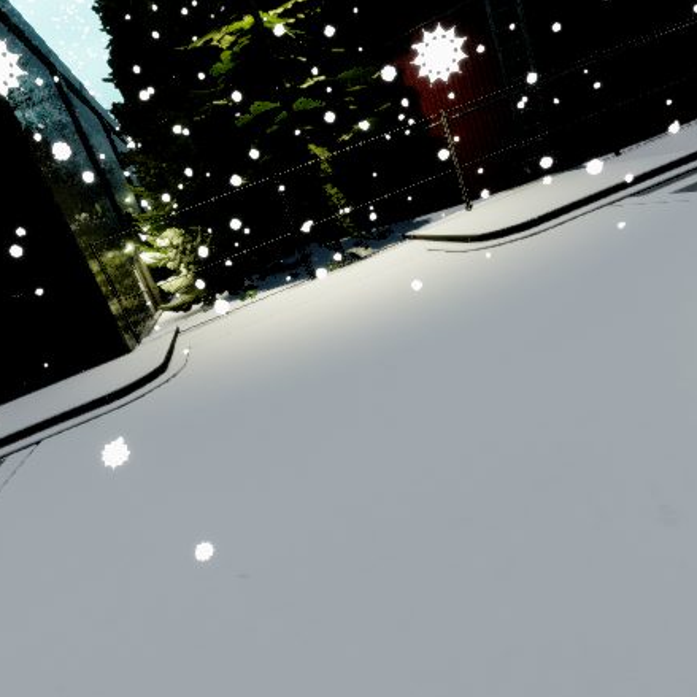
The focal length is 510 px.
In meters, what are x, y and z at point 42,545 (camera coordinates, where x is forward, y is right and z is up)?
(5.17, -3.21, -2.06)

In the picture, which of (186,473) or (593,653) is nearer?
(593,653)

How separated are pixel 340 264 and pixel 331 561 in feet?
39.4

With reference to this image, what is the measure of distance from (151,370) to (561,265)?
7735mm

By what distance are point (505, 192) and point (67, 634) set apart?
52.8 ft

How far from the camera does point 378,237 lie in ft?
57.1

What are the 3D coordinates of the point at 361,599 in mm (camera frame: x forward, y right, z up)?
(3132, 67, -1527)

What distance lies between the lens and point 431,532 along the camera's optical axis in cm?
347

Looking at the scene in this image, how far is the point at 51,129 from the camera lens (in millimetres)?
15150

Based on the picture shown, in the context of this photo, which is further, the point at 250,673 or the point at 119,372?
the point at 119,372

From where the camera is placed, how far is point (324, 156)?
15025 mm

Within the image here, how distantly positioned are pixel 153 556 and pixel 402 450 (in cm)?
234

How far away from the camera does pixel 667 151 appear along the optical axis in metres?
14.5

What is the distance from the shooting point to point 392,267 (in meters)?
12.8

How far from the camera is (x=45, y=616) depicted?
3.99 meters

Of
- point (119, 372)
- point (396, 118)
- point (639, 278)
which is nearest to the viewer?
point (639, 278)

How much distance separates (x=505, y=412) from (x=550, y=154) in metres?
15.7

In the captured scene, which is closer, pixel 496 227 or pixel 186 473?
pixel 186 473

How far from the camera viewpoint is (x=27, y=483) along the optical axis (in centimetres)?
712

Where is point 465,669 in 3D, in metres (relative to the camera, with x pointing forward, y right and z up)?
(2.52, 0.56, -1.55)

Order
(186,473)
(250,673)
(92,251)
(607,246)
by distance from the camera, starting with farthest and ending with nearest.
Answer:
(92,251), (607,246), (186,473), (250,673)

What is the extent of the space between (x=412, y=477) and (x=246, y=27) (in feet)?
46.7

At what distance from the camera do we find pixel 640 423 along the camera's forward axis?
12.5ft
